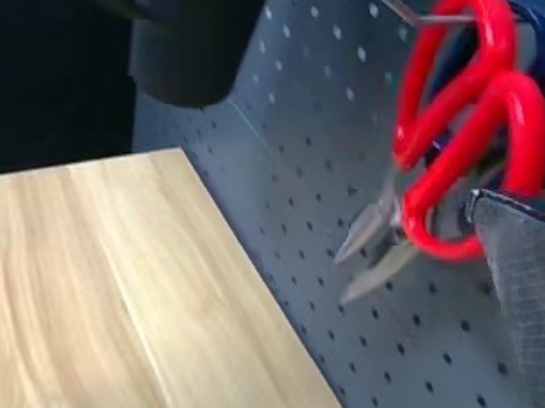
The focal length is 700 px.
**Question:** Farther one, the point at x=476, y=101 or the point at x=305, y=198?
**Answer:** Of the point at x=476, y=101 and the point at x=305, y=198, the more distant from the viewpoint is the point at x=305, y=198.

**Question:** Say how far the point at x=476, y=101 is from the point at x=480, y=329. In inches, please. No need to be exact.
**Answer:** The point at x=480, y=329 lies at a distance from the point at x=476, y=101 of about 5 in.

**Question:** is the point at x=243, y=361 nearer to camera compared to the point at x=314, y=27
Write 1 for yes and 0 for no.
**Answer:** 0

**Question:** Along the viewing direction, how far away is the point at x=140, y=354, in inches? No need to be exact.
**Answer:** The depth of the point at x=140, y=354 is 17 in.

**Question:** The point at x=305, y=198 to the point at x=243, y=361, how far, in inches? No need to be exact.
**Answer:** The actual distance between the point at x=305, y=198 and the point at x=243, y=361 is close to 4 in.

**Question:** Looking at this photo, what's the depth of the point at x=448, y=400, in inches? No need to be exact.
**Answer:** The z-distance from the camera to the point at x=448, y=400 is 14 in.

